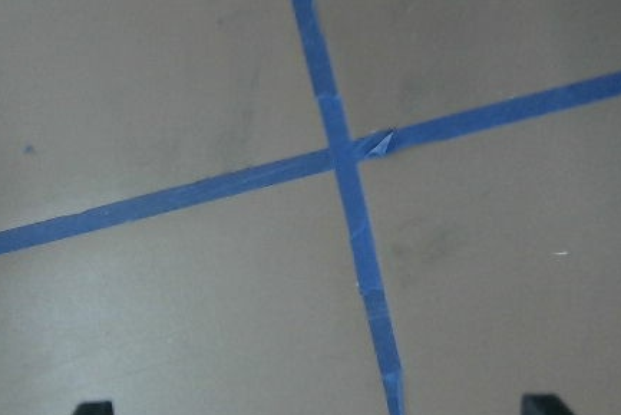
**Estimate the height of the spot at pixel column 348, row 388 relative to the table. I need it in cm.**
around 0.0 cm

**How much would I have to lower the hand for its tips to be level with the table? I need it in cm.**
around 13.0 cm

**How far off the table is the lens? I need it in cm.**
around 28.3 cm

